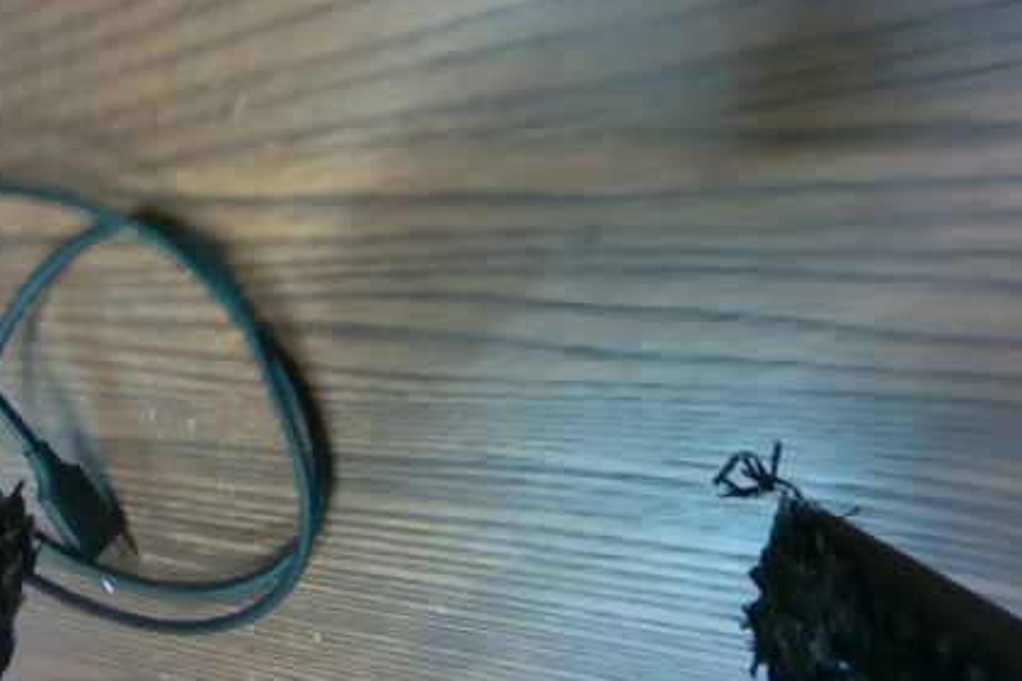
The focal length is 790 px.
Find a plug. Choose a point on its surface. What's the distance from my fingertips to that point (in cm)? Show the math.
Where the fingertips would meet: at (400, 539), depth ≈ 9.5 cm
Plug: at (83, 512), depth ≈ 22.2 cm
Ahead = object depth − fingertip depth = 22.2 − 9.5 = 12.7 cm
Right of the fingertips ≈ -9.0 cm
Down from the fingertips ≈ 4.0 cm
Straight-line distance = √(ahead² + right² + down²) = √(12.7² + (-9.0)² + 4.0²) = 16.1 cm
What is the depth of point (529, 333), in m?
0.162
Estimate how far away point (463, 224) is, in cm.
16.0
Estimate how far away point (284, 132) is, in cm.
16.8
